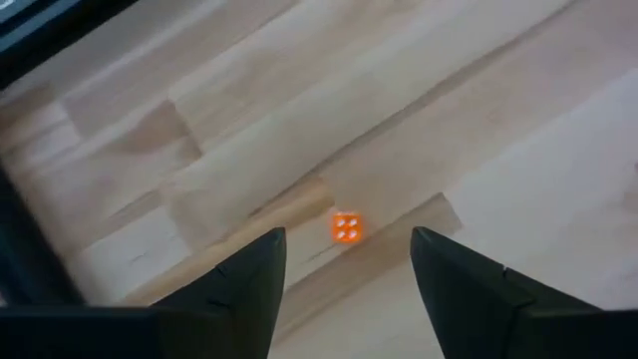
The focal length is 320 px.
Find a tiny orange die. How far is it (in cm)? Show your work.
Pixel: (347, 228)
Edges: (347, 212), (347, 243)
Apparent span = 243 - 212 = 31 px
Real span ~ 1.6 cm
Distance = focal length * real span / apparent span = 320 * 1.6 / 31 = 16.5 cm
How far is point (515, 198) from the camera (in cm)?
17.6
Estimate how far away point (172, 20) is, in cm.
18.5
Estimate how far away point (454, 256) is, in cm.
8.1
